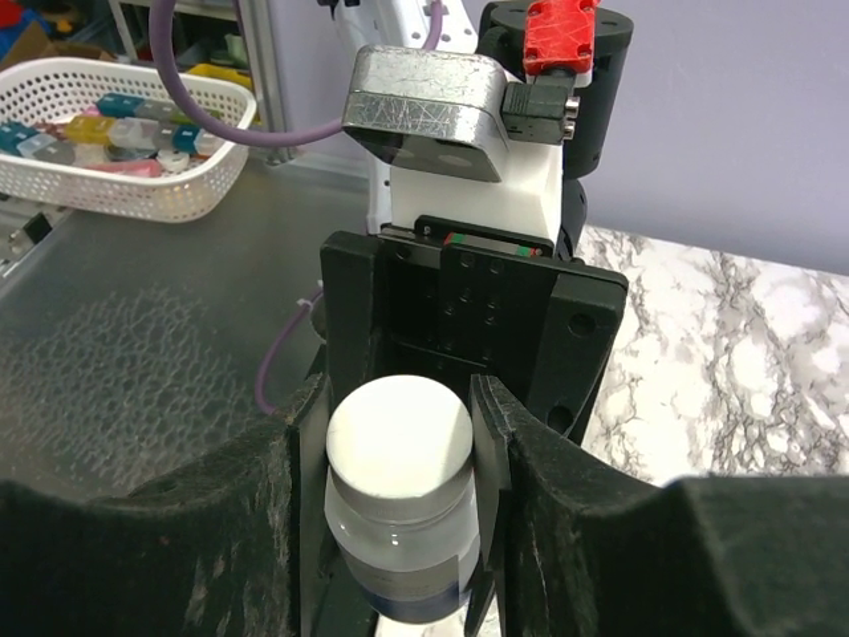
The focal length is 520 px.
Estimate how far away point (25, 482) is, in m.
0.447
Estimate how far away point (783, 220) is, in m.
0.709
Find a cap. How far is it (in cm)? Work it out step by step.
Pixel: (399, 434)
Edge pixels: (399, 376), (399, 522)
Apparent size = 522 - 376 = 146 px
Physical size: about 3.9 cm
Distance = focal length * physical size / apparent size = 520 * 3.9 / 146 = 13.9 cm
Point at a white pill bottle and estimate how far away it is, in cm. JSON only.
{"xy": [399, 498], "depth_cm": 12.4}
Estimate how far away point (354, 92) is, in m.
0.141
